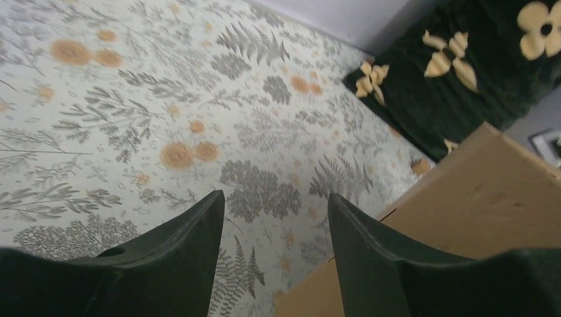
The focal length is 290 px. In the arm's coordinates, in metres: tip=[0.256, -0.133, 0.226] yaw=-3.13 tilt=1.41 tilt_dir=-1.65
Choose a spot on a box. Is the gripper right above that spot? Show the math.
Box: pixel (479, 209)
Where the gripper would land: (182, 262)
Offset right in the image ≈ 0.077 m
Offset up in the image ≈ -0.012 m, after correcting for the viewing angle (in raw pixels, the point is above the landing spot)
Image right, in the arm's axes = (cos(yaw), sin(yaw)) = (cos(-3.13), sin(-3.13)) = (-1.000, -0.012)
Image up, in the arm's axes = (-sin(yaw), cos(yaw)) = (0.012, -1.000)
Move = offset right * image right + offset up * image up = 0.077 * (-1.000, -0.012) + (-0.012) * (0.012, -1.000) = (-0.077, 0.011) m
Target = tip + move = (0.256, -0.133) + (-0.077, 0.011) = (0.179, -0.122) m
Distance to move = sqrt((-0.077)^2 + 0.011^2) = 0.078 m
Lined up (within 0.02 m)? 0.078 >= 0.02, so no
